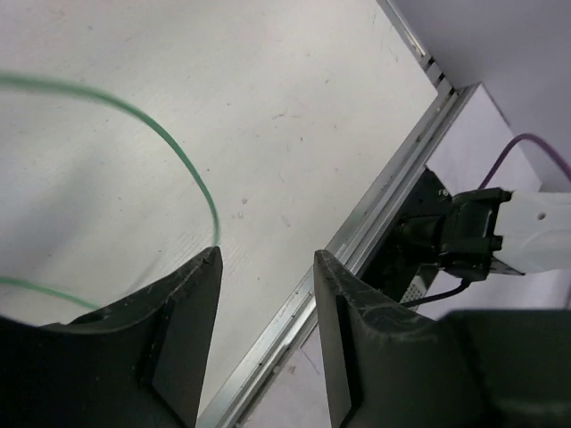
Input: I'm wondering how far the spot at pixel (254, 248) is from the spot at pixel (120, 19). Answer in m. No need to be exact.
Output: 0.25
Input: Say the depth of the spot at pixel (457, 97). Answer in m. No need to be exact.
Output: 0.55
Input: Estimate, in the real 3D scene, the distance from the spot at pixel (58, 254) to the spot at pixel (353, 333). Answer in m. No need to be exact.
Output: 0.29
Input: How far is the spot at pixel (507, 106) located from the spot at pixel (457, 192) in m? No need to be exact.
Output: 0.17
Input: Which is the more faraway one, the spot at pixel (353, 333) or the spot at pixel (254, 248)?
Output: spot at pixel (254, 248)
